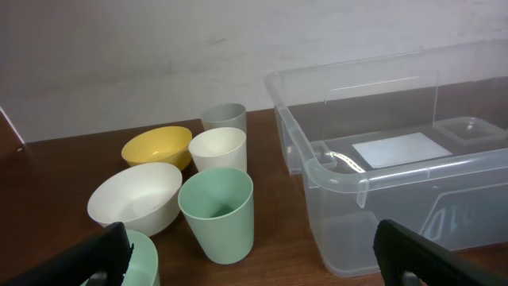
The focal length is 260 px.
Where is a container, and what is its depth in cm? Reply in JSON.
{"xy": [401, 114], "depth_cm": 44.4}
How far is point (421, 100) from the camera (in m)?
0.433
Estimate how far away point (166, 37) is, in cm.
52.8
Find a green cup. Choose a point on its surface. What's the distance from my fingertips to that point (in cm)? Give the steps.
Where the fingertips would meet: pixel (252, 234), depth ≈ 9.5 cm
Green cup: pixel (216, 201), depth ≈ 29.7 cm
Ahead = object depth - fingertip depth = 29.7 - 9.5 = 20.2 cm
Right of the fingertips ≈ -4.4 cm
Down from the fingertips ≈ 3.3 cm
Straight-line distance = sqrt(ahead^2 + right^2 + down^2) = sqrt(20.2^2 + (-4.4)^2 + 3.3^2) = 20.9 cm
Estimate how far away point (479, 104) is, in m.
0.435
